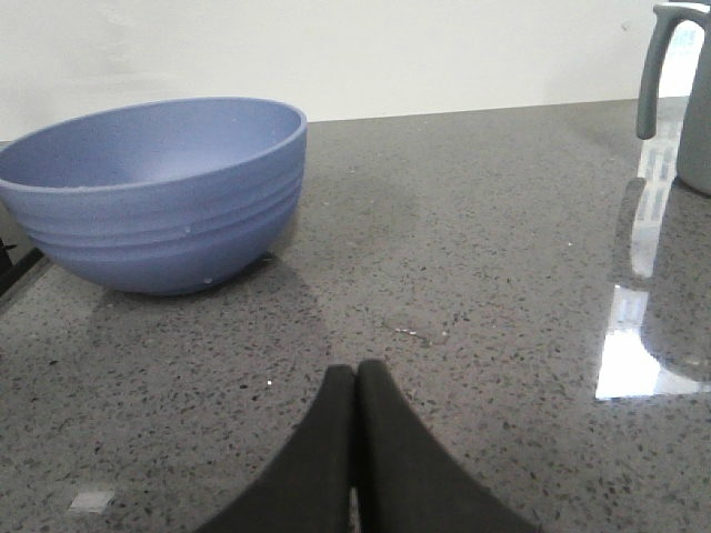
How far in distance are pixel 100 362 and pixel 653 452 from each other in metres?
0.21

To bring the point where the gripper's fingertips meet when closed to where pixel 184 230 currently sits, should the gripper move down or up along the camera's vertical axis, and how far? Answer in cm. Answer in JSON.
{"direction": "up", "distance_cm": 4.2}

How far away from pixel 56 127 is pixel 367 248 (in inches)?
7.20

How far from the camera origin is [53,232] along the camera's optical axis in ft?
0.73

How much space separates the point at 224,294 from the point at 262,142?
0.11 metres

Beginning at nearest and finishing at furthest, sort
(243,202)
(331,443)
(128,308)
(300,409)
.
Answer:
(331,443), (300,409), (243,202), (128,308)

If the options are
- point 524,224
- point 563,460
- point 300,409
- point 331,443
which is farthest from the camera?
point 524,224

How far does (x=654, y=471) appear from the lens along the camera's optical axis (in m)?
0.17

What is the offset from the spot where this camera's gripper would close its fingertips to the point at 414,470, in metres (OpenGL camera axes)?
(0.007, 0.003, 0.043)

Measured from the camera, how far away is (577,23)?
52.5 centimetres

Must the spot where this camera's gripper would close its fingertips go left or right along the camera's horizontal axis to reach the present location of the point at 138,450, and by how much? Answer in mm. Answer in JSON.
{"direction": "left", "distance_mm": 77}

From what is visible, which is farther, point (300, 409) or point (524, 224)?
point (524, 224)

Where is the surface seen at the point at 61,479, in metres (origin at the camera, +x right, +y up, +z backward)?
(-0.098, -0.074, -0.180)

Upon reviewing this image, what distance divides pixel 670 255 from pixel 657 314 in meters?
0.06

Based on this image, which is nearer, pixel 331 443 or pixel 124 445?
pixel 331 443

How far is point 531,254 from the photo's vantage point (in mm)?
289

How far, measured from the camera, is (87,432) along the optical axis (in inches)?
7.78

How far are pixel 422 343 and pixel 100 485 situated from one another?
0.418ft

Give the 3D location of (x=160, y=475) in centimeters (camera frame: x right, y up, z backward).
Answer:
(-6.5, -7.2, -17.8)

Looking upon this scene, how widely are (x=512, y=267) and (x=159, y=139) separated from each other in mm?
226

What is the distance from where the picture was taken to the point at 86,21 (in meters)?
0.51

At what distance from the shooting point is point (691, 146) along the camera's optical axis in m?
0.34

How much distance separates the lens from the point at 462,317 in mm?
244

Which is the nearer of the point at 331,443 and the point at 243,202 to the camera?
the point at 331,443

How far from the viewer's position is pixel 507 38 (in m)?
0.53

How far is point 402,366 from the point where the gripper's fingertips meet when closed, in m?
0.10

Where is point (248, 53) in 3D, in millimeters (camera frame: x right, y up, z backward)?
(-107, 193, -525)
